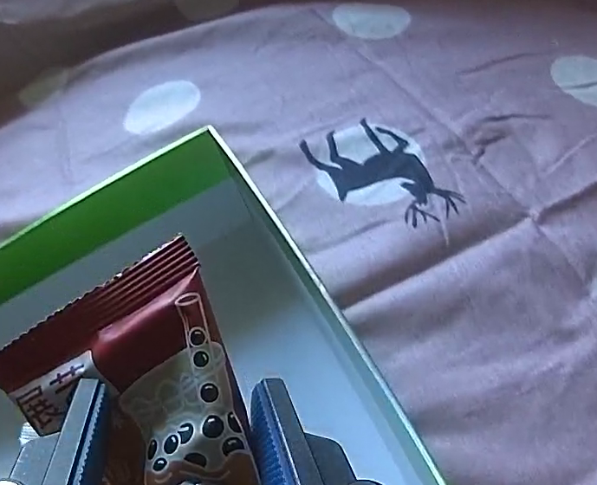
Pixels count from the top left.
Is point <181, 462> farther from the camera than point <506, 313>, or is it the other way around? Return JSON.
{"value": "point <506, 313>"}
Tell me the distance from the viewpoint to point <444, 273>. Answer in meters. Return JSON.
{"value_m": 0.267}
Is the gap between the camera and point <3, 357> smaller than 0.2 metres? Return JSON.
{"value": true}
Checking: how far is point <42, 238> from my camera right now? Answer in meters. Return JSON.
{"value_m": 0.258}
